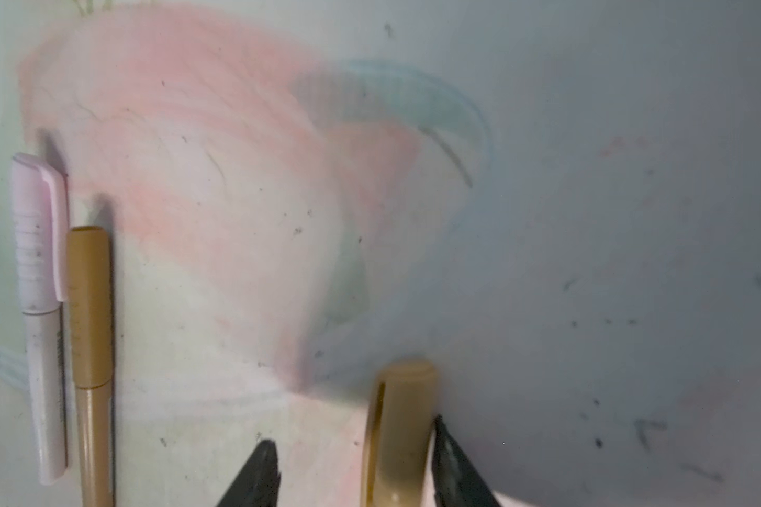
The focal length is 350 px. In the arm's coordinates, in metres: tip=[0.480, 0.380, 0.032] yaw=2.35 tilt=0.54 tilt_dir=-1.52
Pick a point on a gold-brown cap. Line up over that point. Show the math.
Gold-brown cap: pixel (88, 250)
Going straight down, the gripper lands at: (361, 434)
Gap right in the picture ≈ -0.100 m
Gap up in the picture ≈ 0.048 m
Picture right, in the arm's axes = (cos(yaw), sin(yaw)) = (cos(2.35), sin(2.35)) = (-0.703, 0.711)
Picture up, in the arm's axes = (-sin(yaw), cos(yaw)) = (-0.711, -0.703)
Move = gap right * picture right + gap up * picture up = -0.100 * (-0.703, 0.711) + 0.048 * (-0.711, -0.703) = (0.036, -0.105) m
New position = tip + move = (0.480, 0.380) + (0.036, -0.105) = (0.516, 0.275) m
Length of the move = sqrt(0.036^2 + (-0.105)^2) = 0.111 m
Lined up before the move (within 0.02 m)? 0.111 >= 0.02, so no
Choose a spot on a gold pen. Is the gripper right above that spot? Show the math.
Gold pen: pixel (402, 403)
Going straight down, the gripper lands at: (361, 434)
Gap right in the picture ≈ 0.014 m
Gap up in the picture ≈ 0.016 m
Picture right, in the arm's axes = (cos(yaw), sin(yaw)) = (cos(2.35), sin(2.35)) = (-0.703, 0.711)
Picture up, in the arm's axes = (-sin(yaw), cos(yaw)) = (-0.711, -0.703)
Move = gap right * picture right + gap up * picture up = 0.014 * (-0.703, 0.711) + 0.016 * (-0.711, -0.703) = (-0.021, -0.001) m
New position = tip + move = (0.480, 0.380) + (-0.021, -0.001) = (0.459, 0.379) m
Length of the move = sqrt((-0.021)^2 + (-0.001)^2) = 0.021 m
Lined up (within 0.02 m)? 0.021 >= 0.02, so no
